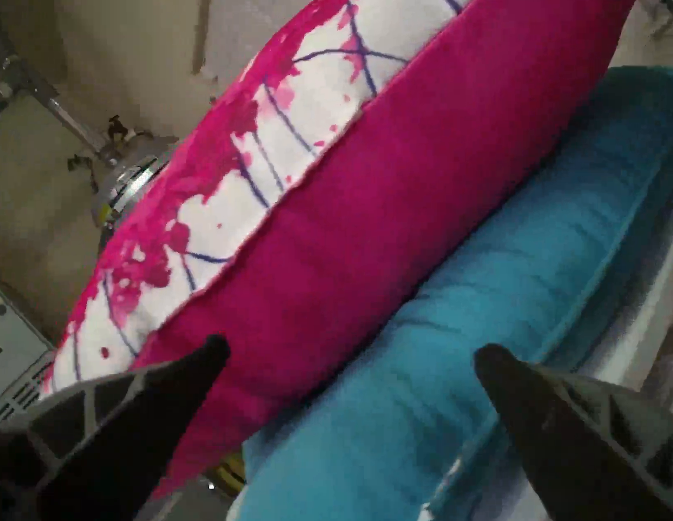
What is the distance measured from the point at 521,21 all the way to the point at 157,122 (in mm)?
2407

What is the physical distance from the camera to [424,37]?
0.464 feet

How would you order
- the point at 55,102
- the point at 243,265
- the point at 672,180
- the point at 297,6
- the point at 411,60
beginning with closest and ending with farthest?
the point at 411,60 → the point at 243,265 → the point at 672,180 → the point at 297,6 → the point at 55,102

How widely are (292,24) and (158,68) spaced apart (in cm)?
204.0

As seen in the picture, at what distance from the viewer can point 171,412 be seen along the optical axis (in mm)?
88

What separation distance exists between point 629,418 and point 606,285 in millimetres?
146

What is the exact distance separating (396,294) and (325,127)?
0.096 meters

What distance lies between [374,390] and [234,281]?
82mm

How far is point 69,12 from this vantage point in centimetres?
194.2

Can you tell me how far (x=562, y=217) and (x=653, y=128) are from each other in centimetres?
9.5

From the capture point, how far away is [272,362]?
19.9 centimetres

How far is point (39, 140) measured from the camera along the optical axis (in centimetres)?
219.0

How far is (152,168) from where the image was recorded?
1809 mm

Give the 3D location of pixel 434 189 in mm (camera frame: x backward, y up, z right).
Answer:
(-175, 31, 44)

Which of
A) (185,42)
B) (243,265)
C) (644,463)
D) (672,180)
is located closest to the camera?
(644,463)

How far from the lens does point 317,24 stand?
15.8 cm

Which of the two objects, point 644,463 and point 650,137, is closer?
point 644,463

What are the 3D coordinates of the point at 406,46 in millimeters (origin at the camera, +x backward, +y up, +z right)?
(-142, 79, 26)

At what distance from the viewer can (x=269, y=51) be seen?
0.181m

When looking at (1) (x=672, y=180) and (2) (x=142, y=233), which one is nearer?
(2) (x=142, y=233)

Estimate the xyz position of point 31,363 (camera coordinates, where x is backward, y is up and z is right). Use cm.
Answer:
(-124.6, -35.1, -103.7)

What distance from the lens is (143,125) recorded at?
2.284 metres

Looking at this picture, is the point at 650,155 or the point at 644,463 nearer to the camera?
the point at 644,463
